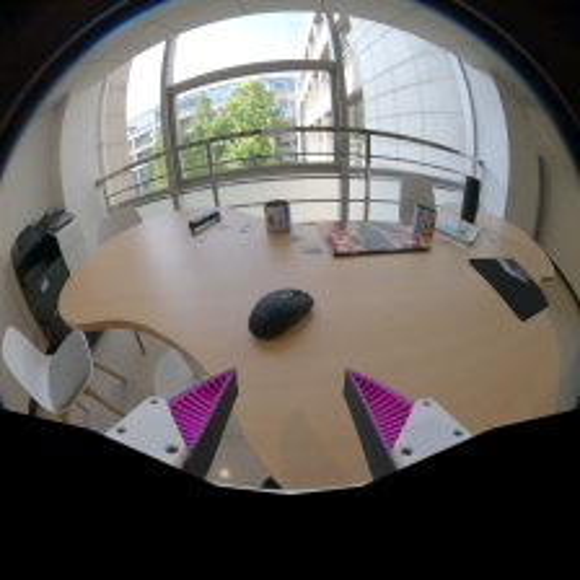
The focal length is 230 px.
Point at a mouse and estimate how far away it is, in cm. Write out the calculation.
Pixel: (275, 312)
Opposite edges: (255, 335), (298, 291)
Apparent size = sqrt((298 - 255)^2 + (335 - 291)^2) = 62 px
Real size ≈ 9.3 cm
Distance from the camera = focal length * real size / apparent size = 230 * 9.3 / 62 = 34.5 cm
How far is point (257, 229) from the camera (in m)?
0.664
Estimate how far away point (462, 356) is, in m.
0.251
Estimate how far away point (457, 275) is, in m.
0.412
